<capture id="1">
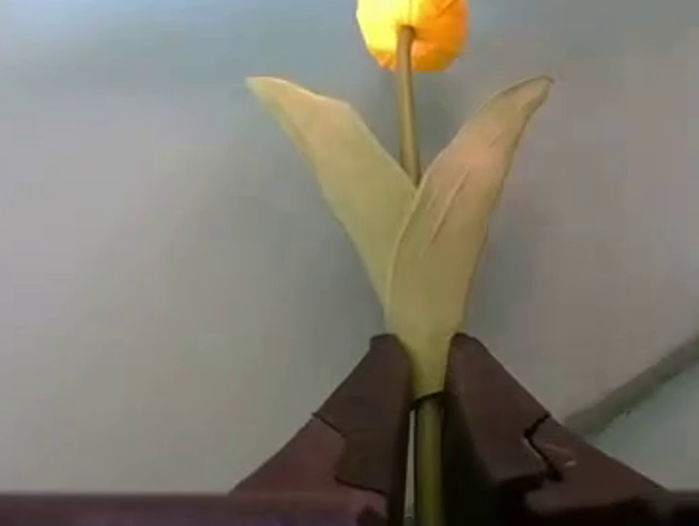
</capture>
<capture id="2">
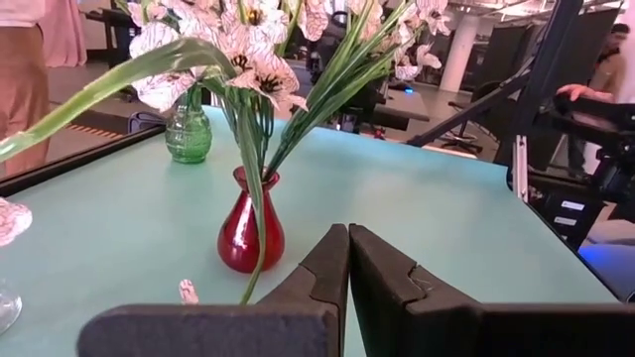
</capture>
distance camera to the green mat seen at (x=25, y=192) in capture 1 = 8.0 in.
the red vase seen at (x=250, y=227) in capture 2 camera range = 12.4 in.
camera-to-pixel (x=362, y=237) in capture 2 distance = 3.7 in.
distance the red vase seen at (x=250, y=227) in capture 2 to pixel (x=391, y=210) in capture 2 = 9.9 in.
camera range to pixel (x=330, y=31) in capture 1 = 9.3 in.
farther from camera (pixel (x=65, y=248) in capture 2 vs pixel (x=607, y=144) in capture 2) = Pixel (x=607, y=144) in capture 2.
